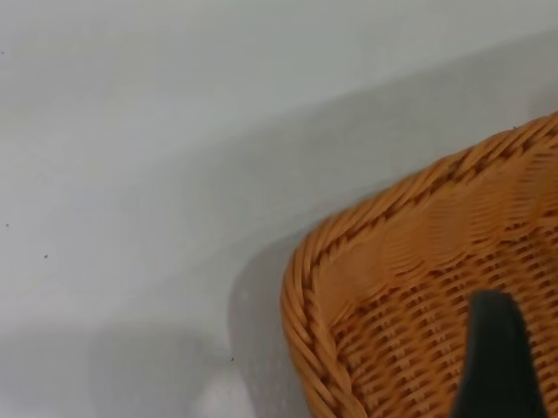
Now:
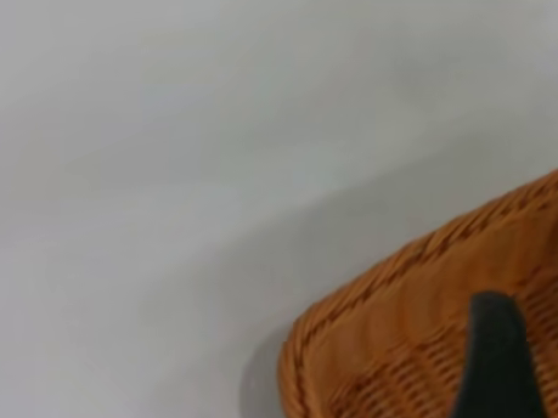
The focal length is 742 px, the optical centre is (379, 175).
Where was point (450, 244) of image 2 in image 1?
[488, 164]
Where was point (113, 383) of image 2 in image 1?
[89, 283]
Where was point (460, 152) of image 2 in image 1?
[494, 60]
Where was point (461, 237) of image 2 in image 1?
[500, 157]
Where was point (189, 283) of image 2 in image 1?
[180, 179]
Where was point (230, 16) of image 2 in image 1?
out of view
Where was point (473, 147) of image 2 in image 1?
[509, 56]
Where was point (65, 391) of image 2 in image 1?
[33, 288]
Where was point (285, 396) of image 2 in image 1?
[289, 321]
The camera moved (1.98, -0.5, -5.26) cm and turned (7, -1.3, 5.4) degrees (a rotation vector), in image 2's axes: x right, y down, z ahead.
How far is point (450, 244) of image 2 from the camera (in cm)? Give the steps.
Match in image 1: (488, 164)
Lens distortion: small
Corrected for the turn = (488, 164) rotated by (-7, 1.3, -5.4) degrees = (509, 244)
Shift in x = 509 - 450 = 59 px
Pixels from centre = 509 - 379 = 130 px
Depth = (focal length · move right - pixels from centre · move ahead) / shift = (742 · 1.98 - 130 · (-5.26)) / 59 = (1469.16 - (-683.8)) / 59 = 2152.96 / 59 = 36.5 cm
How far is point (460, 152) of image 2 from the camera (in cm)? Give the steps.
Match in image 1: (494, 60)
Lens distortion: small
Corrected for the turn = (494, 60) rotated by (-7, 1.3, -5.4) degrees = (503, 140)
Shift in x = 503 - 460 = 43 px
Pixels from centre = 503 - 379 = 124 px
Depth = (focal length · move right - pixels from centre · move ahead) / shift = (742 · 1.98 - 124 · (-5.26)) / 43 = (1469.16 - (-652.24)) / 43 = 2121.4 / 43 = 49.3 cm
